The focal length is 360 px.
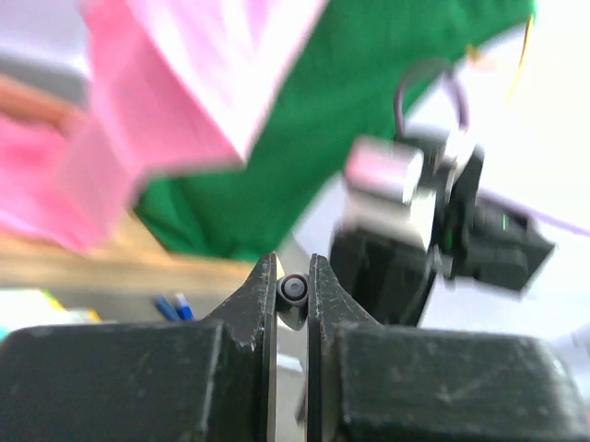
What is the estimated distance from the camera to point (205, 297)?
476 mm

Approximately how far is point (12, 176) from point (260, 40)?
1.201 ft

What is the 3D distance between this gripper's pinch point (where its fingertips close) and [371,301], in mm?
108

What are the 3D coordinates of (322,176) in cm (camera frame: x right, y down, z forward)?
(2.9, -5.0, 39.1)

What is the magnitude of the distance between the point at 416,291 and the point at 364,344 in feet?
0.644

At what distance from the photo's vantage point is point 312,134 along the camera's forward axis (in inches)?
15.07

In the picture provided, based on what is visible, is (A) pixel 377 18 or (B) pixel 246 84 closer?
(B) pixel 246 84

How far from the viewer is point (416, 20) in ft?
1.074

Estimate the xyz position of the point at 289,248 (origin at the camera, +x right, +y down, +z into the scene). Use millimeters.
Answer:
(-13, 52, 731)

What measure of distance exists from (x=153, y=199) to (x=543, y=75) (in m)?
0.643

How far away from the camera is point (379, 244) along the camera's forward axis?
0.766ft

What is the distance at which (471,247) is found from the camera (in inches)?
11.62

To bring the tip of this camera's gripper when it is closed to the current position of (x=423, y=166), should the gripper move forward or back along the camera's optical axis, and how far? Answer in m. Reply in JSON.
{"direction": "forward", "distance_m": 0.057}

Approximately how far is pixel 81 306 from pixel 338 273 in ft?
0.872

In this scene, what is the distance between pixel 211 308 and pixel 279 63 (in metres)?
0.392

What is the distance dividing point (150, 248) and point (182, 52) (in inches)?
14.45

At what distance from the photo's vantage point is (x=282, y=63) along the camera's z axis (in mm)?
136

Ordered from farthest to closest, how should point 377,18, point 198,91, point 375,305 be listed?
point 377,18 > point 375,305 > point 198,91

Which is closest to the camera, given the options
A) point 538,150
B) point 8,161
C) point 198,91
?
point 198,91

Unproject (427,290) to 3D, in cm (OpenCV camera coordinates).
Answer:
(9.2, 4.8, 25.1)

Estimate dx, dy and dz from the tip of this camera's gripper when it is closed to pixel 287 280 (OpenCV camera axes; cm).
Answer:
(-0.1, 0.3, -2.7)

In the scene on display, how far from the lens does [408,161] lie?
0.655ft

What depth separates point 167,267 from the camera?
1.282 ft

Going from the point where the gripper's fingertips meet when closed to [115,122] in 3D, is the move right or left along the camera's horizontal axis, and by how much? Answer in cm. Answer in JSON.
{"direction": "left", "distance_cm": 8.3}

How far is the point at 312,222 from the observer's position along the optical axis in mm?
786

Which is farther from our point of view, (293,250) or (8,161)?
(293,250)

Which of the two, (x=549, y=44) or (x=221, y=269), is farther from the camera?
(x=549, y=44)
